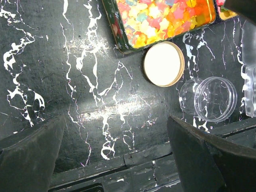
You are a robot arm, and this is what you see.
The frosted scoop @ column 255, row 68 is positioned to the gripper's right.
The remaining forward travel before the fingers are even with the frosted scoop @ column 255, row 68 is 9.1 inches.
